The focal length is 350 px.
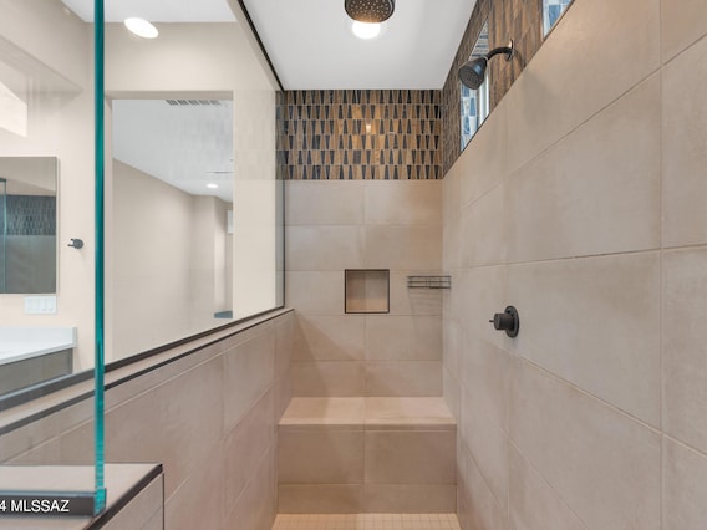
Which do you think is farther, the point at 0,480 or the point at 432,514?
the point at 432,514

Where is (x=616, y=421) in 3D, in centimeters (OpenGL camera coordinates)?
(50, -30, -66)

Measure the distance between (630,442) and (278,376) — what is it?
1.65 m

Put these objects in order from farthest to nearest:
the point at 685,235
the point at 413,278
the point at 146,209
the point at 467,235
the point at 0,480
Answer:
the point at 413,278, the point at 467,235, the point at 146,209, the point at 685,235, the point at 0,480

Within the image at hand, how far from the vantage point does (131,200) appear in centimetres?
93

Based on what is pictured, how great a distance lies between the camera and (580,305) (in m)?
0.79

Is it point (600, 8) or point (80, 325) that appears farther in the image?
point (600, 8)

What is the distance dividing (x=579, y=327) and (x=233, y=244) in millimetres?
1327

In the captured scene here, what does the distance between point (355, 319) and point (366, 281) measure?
28 cm

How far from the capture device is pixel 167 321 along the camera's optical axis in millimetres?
1058

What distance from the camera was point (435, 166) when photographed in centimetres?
245

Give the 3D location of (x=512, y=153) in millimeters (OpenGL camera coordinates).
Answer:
(541, 379, -1190)

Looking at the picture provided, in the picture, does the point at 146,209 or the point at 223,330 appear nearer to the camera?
the point at 146,209

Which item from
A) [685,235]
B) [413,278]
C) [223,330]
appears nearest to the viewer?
[685,235]

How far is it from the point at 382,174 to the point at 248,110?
1.03 metres

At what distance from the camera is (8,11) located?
0.53m

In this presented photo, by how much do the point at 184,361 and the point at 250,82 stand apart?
4.67 ft

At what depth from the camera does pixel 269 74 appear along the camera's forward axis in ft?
6.96

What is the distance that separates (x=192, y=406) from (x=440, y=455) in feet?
5.08

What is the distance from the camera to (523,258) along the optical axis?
3.61 ft

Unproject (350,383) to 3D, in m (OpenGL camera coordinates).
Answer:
(-0.02, -0.82, -2.42)

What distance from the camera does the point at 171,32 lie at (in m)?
1.11

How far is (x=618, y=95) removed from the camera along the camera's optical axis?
2.17ft
